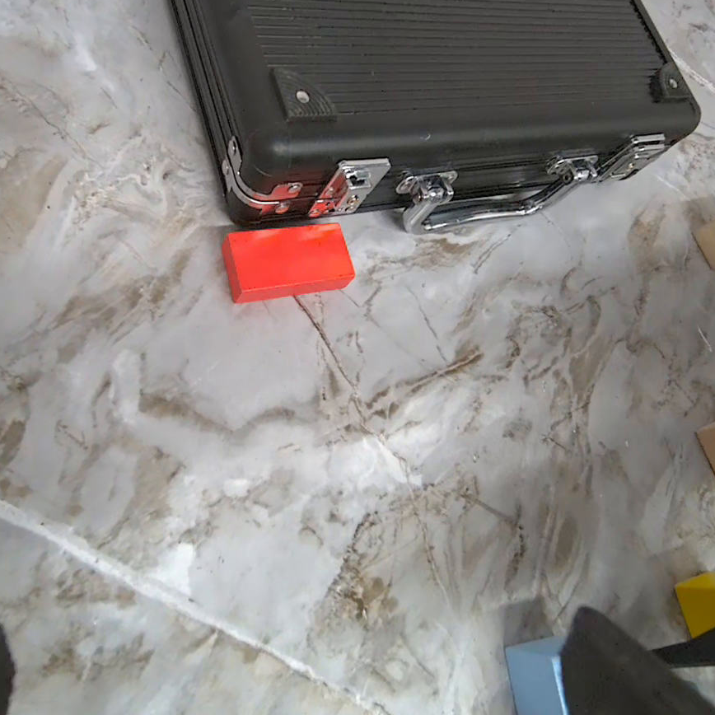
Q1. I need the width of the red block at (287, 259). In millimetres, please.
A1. 32 millimetres

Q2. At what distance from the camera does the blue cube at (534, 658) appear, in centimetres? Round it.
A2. 24 centimetres

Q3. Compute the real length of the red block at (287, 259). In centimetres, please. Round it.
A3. 6 centimetres

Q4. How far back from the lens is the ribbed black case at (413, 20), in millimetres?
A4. 281 millimetres

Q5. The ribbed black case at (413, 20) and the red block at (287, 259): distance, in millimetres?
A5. 132 millimetres

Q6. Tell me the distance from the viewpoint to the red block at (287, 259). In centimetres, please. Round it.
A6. 27 centimetres

